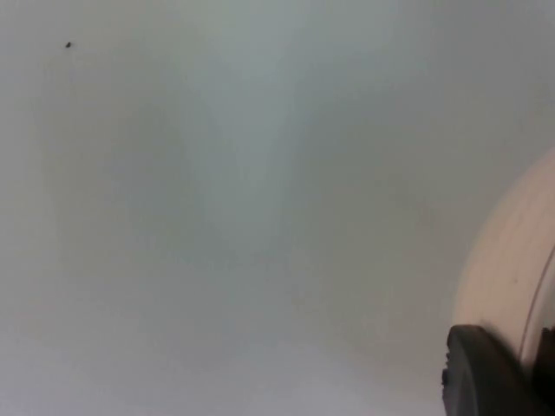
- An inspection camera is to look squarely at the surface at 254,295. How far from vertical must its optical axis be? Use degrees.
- 0 degrees.
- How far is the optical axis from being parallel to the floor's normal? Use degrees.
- 6 degrees.
